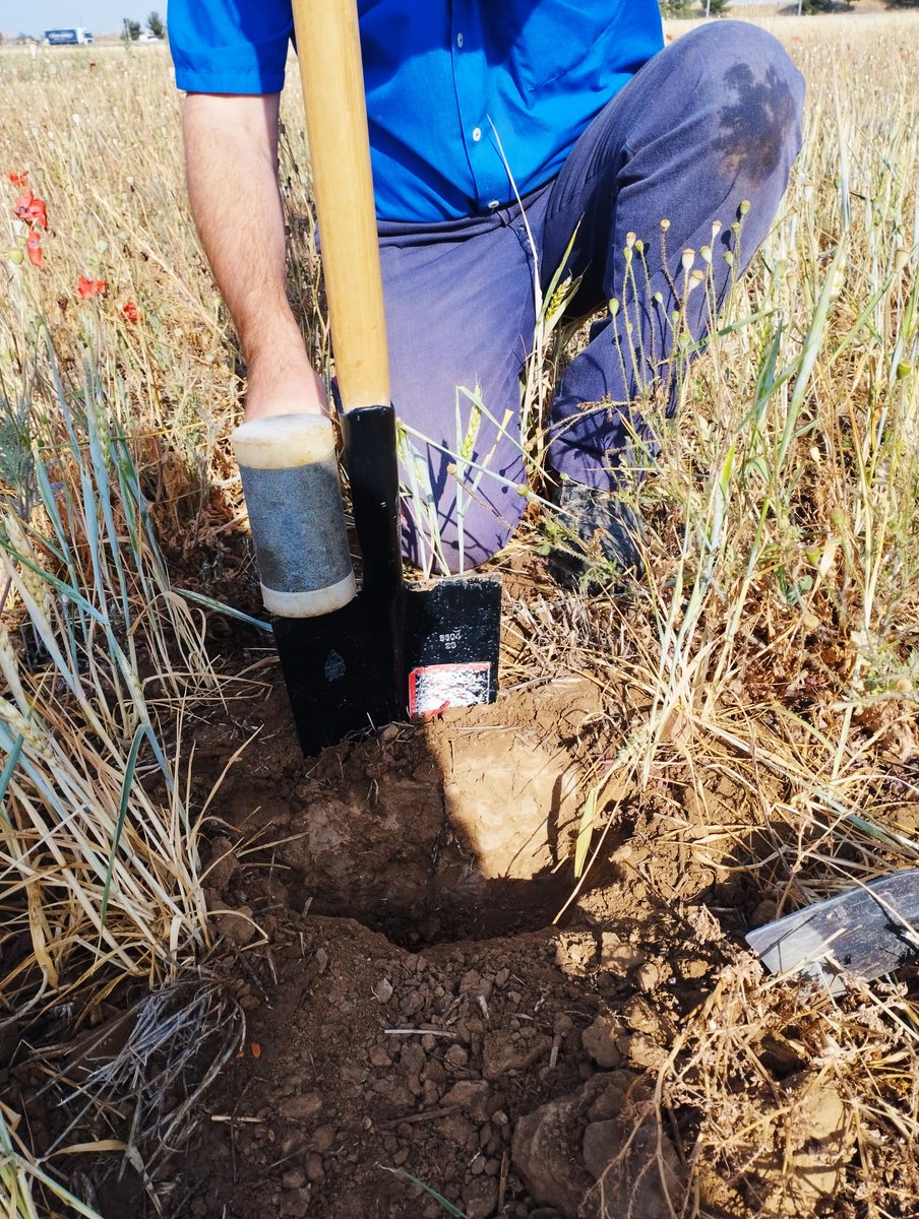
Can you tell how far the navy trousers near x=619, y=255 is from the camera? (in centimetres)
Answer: Approx. 98.3 cm.
